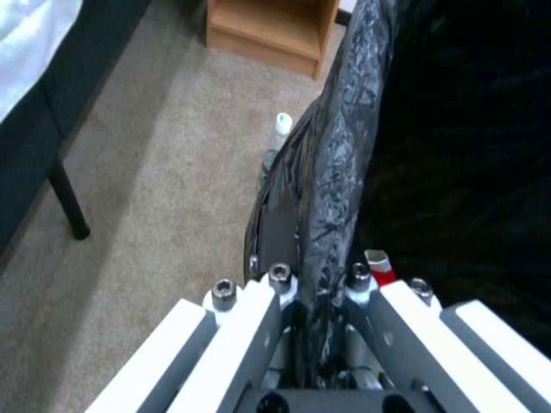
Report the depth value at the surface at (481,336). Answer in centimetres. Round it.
Approx. 7cm
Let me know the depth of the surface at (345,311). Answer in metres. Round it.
Approx. 0.09m
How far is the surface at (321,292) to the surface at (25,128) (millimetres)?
Approx. 377mm
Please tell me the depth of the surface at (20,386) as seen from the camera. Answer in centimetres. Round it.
Approx. 42cm
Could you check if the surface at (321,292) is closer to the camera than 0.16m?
Yes
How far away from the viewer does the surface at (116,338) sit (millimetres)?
Approx. 477mm
